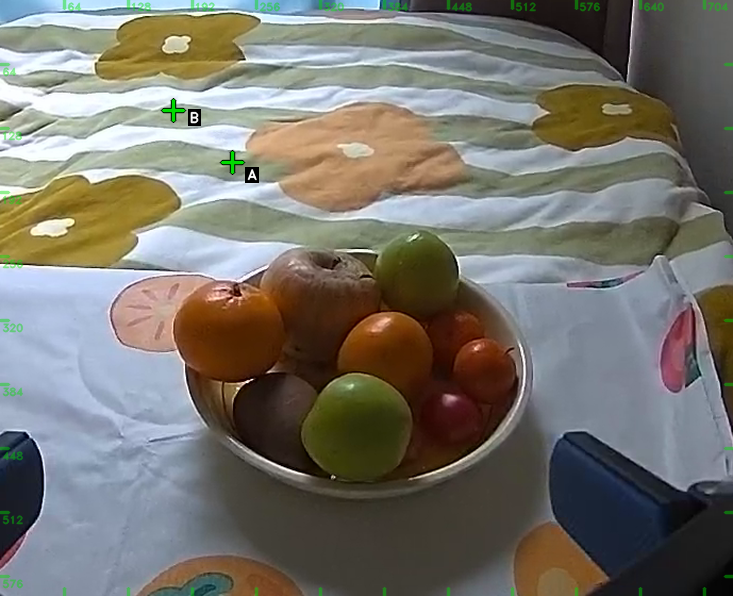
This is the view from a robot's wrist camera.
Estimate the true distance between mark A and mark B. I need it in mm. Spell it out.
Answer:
One hundred ninety-one millimetres
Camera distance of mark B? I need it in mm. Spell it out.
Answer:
One thousand one hundred forty-one millimetres
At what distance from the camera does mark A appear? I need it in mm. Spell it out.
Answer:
One thousand twenty-four millimetres
